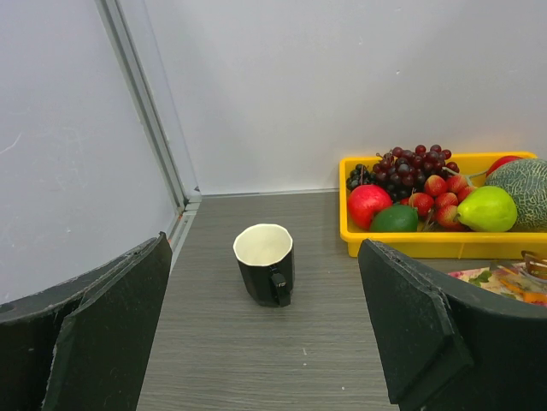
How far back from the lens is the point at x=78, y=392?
About 7.7 cm.
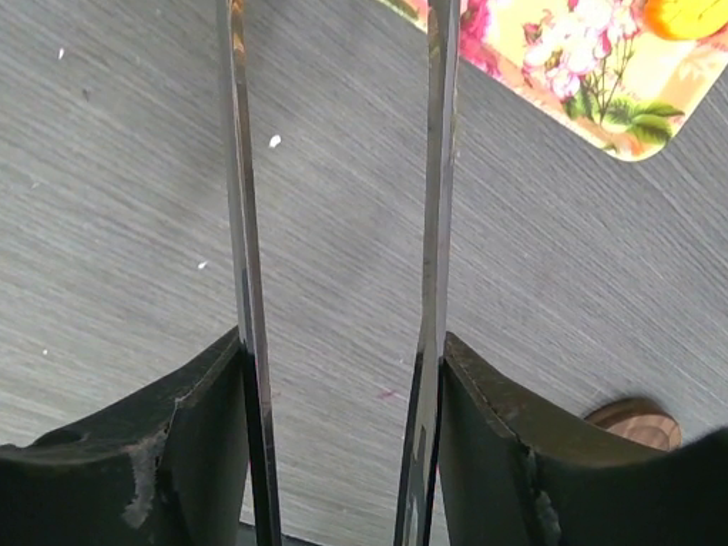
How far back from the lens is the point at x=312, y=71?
About 21.6 cm.
